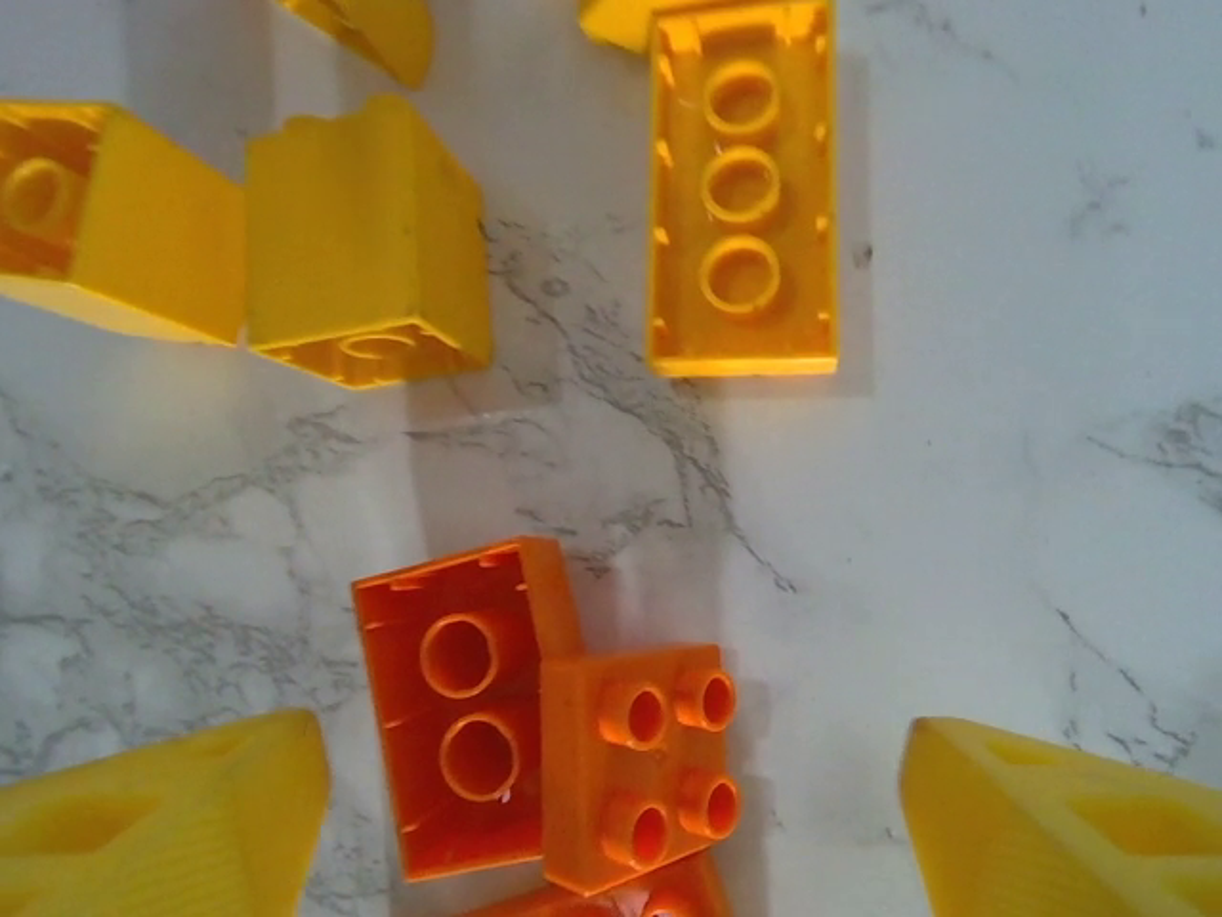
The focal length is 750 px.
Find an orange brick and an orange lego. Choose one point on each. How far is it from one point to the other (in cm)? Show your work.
Orange brick: pixel (684, 889), depth ≈ 11.6 cm
Orange lego: pixel (642, 793), depth ≈ 10.7 cm
Gap across the image ≈ 2.0 cm
Depth gap = 11.6 - 10.7 = 0.9 cm
Distance = sqrt(gap across the image^2 + depth gap^2) = sqrt(2.0^2 + 0.9^2) = 2.2 cm
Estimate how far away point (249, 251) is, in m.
0.126
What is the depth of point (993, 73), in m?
0.132
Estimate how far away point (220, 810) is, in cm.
7.1
